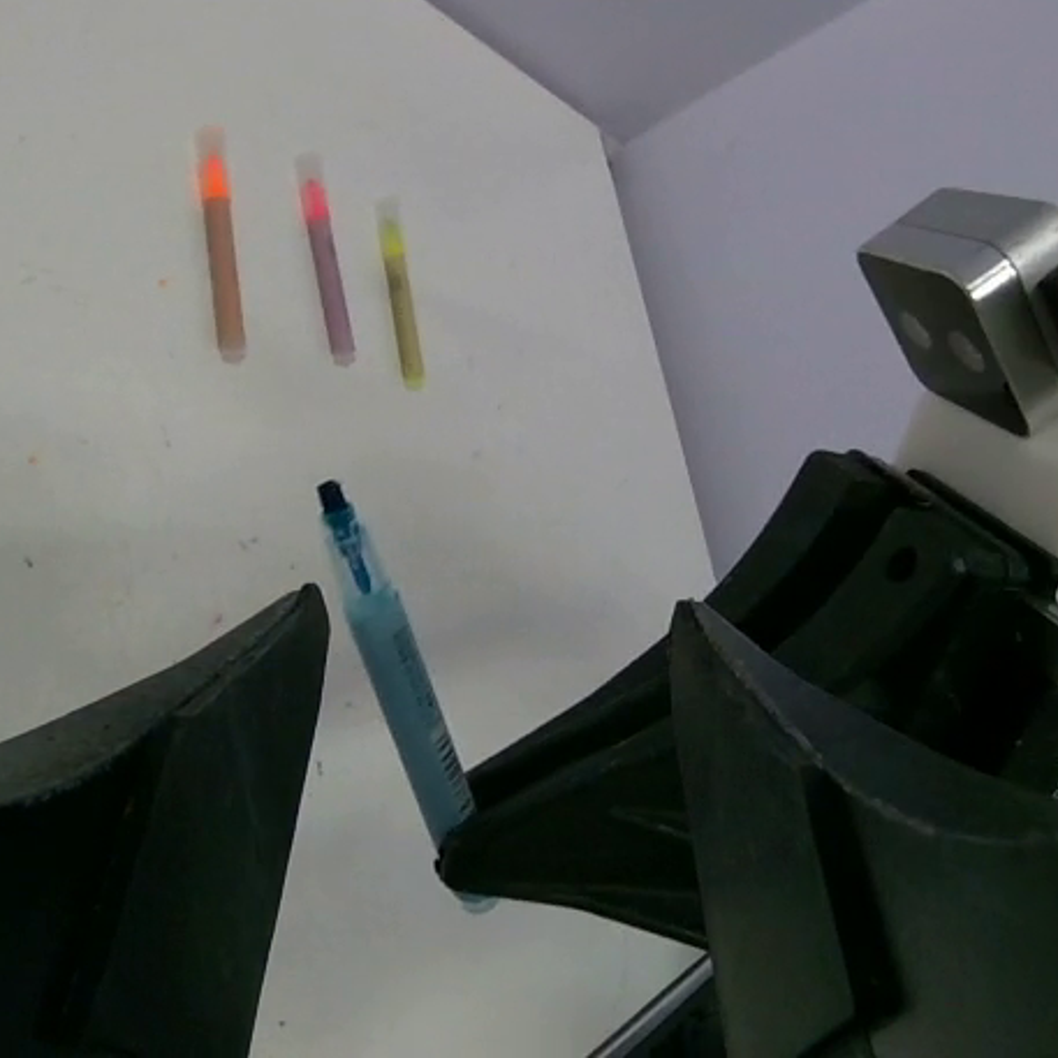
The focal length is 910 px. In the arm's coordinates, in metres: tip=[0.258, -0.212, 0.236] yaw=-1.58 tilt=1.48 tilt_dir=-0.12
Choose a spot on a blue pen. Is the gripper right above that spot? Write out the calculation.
Blue pen: at (376, 612)
Where the gripper would land: (367, 655)
Error right in the picture ~ -0.002 m
Error up in the picture ~ 0.008 m
Picture right, in the arm's axes = (cos(yaw), sin(yaw)) = (cos(-1.58), sin(-1.58)) = (-0.009, -1.000)
Picture up, in the arm's axes = (-sin(yaw), cos(yaw)) = (1.000, -0.009)
Move = error right * picture right + error up * picture up = -0.002 * (-0.009, -1.000) + 0.008 * (1.000, -0.009) = (0.008, 0.002) m
New position = tip + move = (0.258, -0.212) + (0.008, 0.002) = (0.266, -0.210) m
Length of the move = sqrt(0.008**2 + 0.002**2) = 0.008 m
Lined up (within 0.02 m)? 0.008 < 0.02, so yes
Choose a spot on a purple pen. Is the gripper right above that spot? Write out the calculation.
Purple pen: at (309, 167)
Where the gripper would land: (367, 655)
Error right in the picture ~ 0.079 m, after correcting for the viewing angle (in raw pixels, the point is left of the landing spot)
Error up in the picture ~ 0.357 m
Picture right, in the arm's axes = (cos(yaw), sin(yaw)) = (cos(-1.58), sin(-1.58)) = (-0.009, -1.000)
Picture up, in the arm's axes = (-sin(yaw), cos(yaw)) = (1.000, -0.009)
Move = error right * picture right + error up * picture up = 0.079 * (-0.009, -1.000) + 0.357 * (1.000, -0.009) = (0.356, -0.082) m
New position = tip + move = (0.258, -0.212) + (0.356, -0.082) = (0.614, -0.294) m
Length of the move = sqrt(0.356**2 + (-0.082)**2) = 0.365 m
Lined up (within 0.02 m)? 0.365 >= 0.02, so no
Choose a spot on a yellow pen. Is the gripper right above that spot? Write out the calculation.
Yellow pen: at (390, 230)
Where the gripper would land: (367, 655)
Error right in the picture ~ 0.141 m
Error up in the picture ~ 0.361 m
Picture right, in the arm's axes = (cos(yaw), sin(yaw)) = (cos(-1.58), sin(-1.58)) = (-0.009, -1.000)
Picture up, in the arm's axes = (-sin(yaw), cos(yaw)) = (1.000, -0.009)
Move = error right * picture right + error up * picture up = 0.141 * (-0.009, -1.000) + 0.361 * (1.000, -0.009) = (0.360, -0.144) m
New position = tip + move = (0.258, -0.212) + (0.360, -0.144) = (0.618, -0.356) m
Length of the move = sqrt(0.360**2 + (-0.144)**2) = 0.388 m
Lined up (within 0.02 m)? 0.388 >= 0.02, so no
